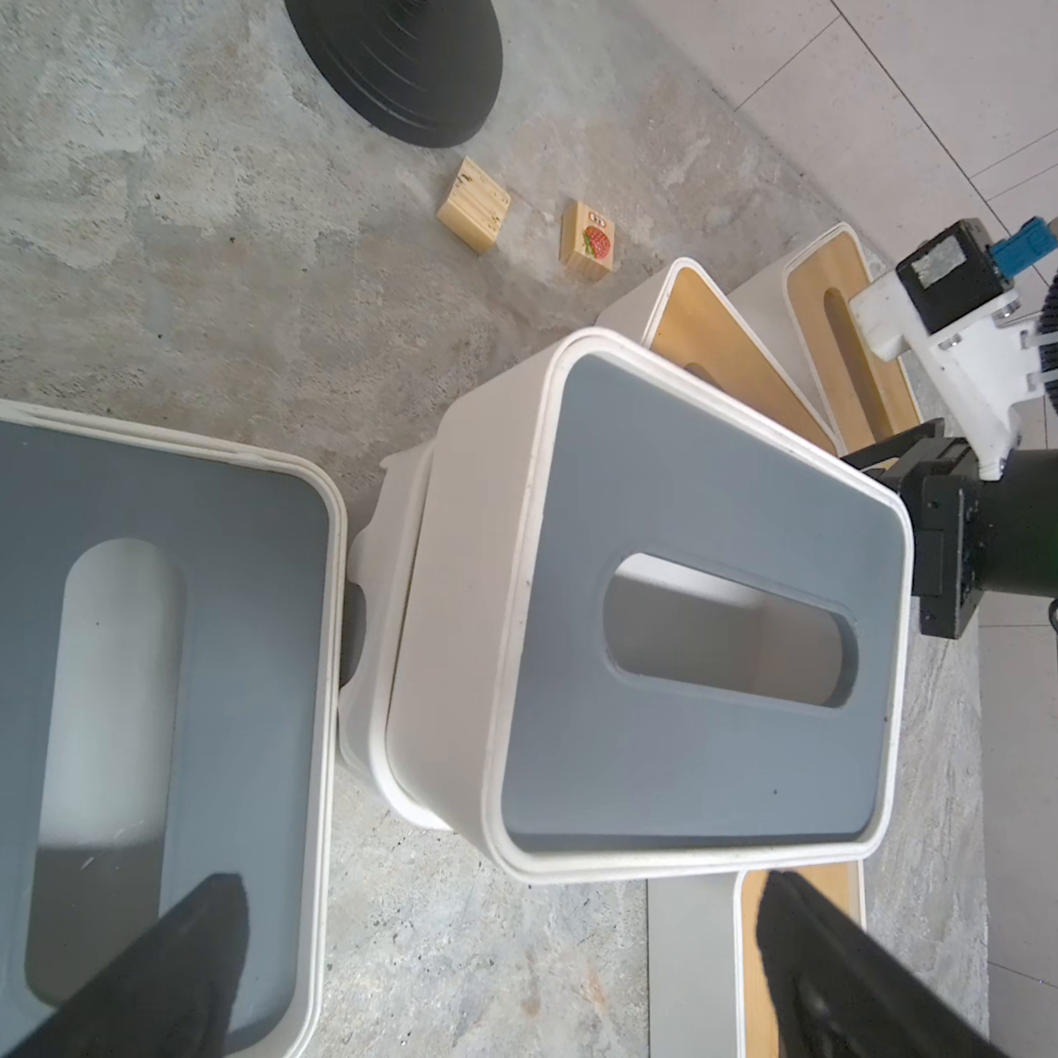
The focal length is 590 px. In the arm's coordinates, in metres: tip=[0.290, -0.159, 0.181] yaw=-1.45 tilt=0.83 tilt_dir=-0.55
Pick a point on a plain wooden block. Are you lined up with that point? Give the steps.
Plain wooden block: pixel (476, 204)
Where the gripper would land if lowered straight down: (304, 772)
Error right in the picture: about 0.080 m
Error up in the picture: about 0.243 m
Picture right, in the arm's axes = (cos(yaw), sin(yaw)) = (cos(-1.45), sin(-1.45)) = (0.121, -0.993)
Picture up, in the arm's axes = (-sin(yaw), cos(yaw)) = (0.993, 0.121)
Move = error right * picture right + error up * picture up = 0.080 * (0.121, -0.993) + 0.243 * (0.993, 0.121) = (0.251, -0.050) m
Target = tip + move = (0.290, -0.159) + (0.251, -0.050) = (0.541, -0.209) m
Length of the move = sqrt(0.251^2 + (-0.050)^2) = 0.256 m
Lined up (within 0.02 m)? 0.256 >= 0.02, so no
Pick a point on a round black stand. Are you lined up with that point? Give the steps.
Round black stand: pixel (412, 56)
Where the gripper would land if lowered straight down: (304, 772)
Error right in the picture: about 0.043 m
Error up in the picture: about 0.299 m
Picture right, in the arm's axes = (cos(yaw), sin(yaw)) = (cos(-1.45), sin(-1.45)) = (0.121, -0.993)
Picture up, in the arm's axes = (-sin(yaw), cos(yaw)) = (0.993, 0.121)
Move = error right * picture right + error up * picture up = 0.043 * (0.121, -0.993) + 0.299 * (0.993, 0.121) = (0.302, -0.007) m
Target = tip + move = (0.290, -0.159) + (0.302, -0.007) = (0.592, -0.166) m
Length of the move = sqrt(0.302^2 + (-0.007)^2) = 0.302 m
Lined up (within 0.02 m)? 0.302 >= 0.02, so no
